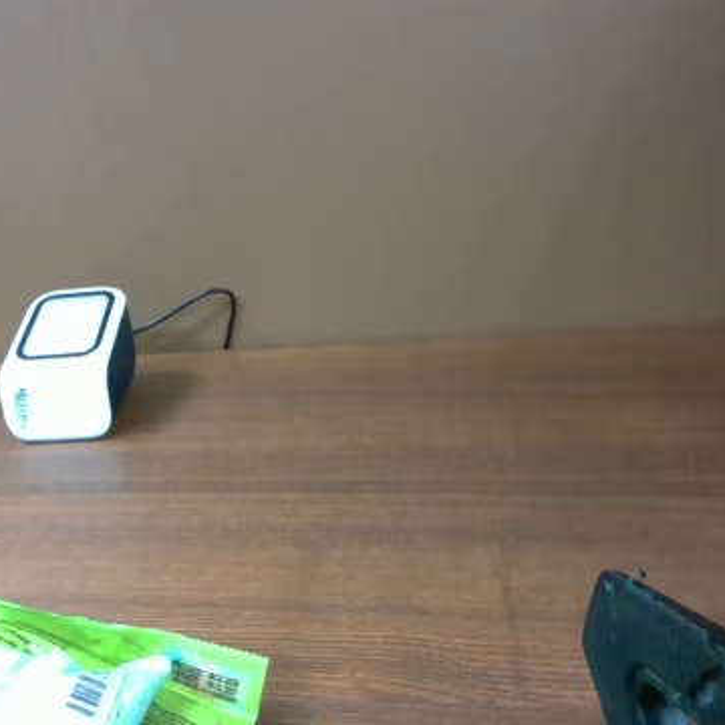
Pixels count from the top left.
- If an editor dragged the two together until they overlapped, respecting occlusion by depth, which of the green packet located at column 208, row 695 or the white box-shaped scanner would get covered?
= the white box-shaped scanner
- Does the green packet located at column 208, row 695 sit sideways between the white box-shaped scanner and the image's right edge?
= yes
- Supposing the image were spun a quarter turn twice, would the white box-shaped scanner lie to the left or right of the green packet located at column 208, row 695?
= right
- If the camera fired its flash, would the white box-shaped scanner catch more of that light than the green packet located at column 208, row 695?
= no
